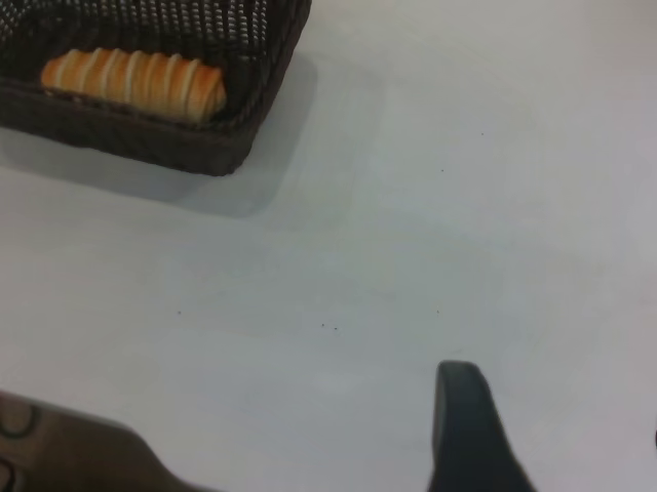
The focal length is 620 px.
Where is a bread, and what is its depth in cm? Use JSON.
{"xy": [175, 87], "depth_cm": 51.3}
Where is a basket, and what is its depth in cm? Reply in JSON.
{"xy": [247, 38], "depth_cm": 58.2}
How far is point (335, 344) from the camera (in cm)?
45.7
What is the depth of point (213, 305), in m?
0.471
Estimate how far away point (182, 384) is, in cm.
44.0
